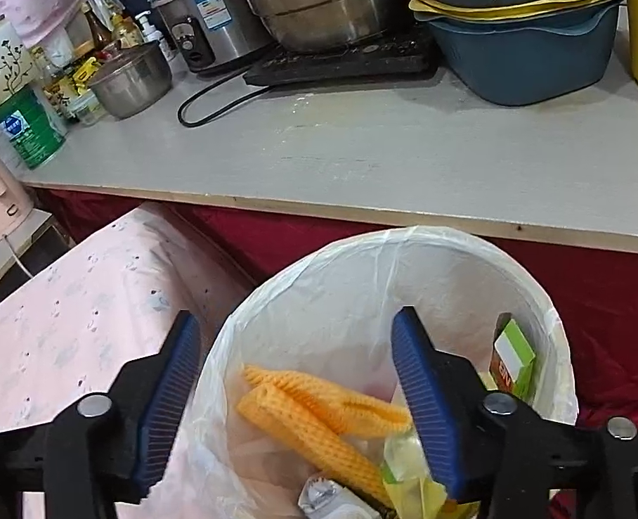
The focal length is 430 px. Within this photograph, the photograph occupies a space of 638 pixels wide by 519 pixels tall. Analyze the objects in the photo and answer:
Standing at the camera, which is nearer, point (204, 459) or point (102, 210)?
point (204, 459)

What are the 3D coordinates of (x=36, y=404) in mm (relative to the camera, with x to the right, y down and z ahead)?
(-290, 161, 368)

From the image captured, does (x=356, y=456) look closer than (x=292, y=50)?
Yes

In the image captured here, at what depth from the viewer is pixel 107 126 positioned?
33.75 inches

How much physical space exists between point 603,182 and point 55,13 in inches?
55.54

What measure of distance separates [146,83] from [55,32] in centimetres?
59.5

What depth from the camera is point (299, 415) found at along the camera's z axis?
0.276 metres

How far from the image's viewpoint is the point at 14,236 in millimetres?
794

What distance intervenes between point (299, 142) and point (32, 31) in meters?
1.075

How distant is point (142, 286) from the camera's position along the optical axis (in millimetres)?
438

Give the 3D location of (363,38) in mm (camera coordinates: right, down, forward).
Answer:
(60, -278, 501)

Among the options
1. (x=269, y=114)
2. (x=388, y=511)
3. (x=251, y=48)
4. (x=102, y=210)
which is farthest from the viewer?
(x=102, y=210)

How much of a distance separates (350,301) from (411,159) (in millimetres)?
138

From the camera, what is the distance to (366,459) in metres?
0.289

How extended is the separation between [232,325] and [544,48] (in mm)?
352

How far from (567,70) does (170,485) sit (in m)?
0.477

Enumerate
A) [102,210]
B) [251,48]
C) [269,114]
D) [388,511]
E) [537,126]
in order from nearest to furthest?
[388,511] → [537,126] → [269,114] → [251,48] → [102,210]

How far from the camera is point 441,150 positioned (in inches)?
14.72

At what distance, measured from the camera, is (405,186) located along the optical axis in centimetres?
35.7

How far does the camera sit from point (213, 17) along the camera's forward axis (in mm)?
673

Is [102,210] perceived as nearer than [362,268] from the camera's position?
No

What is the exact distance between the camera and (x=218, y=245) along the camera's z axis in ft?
2.502

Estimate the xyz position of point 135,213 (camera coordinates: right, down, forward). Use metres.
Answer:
(-0.265, -0.063, 0.590)
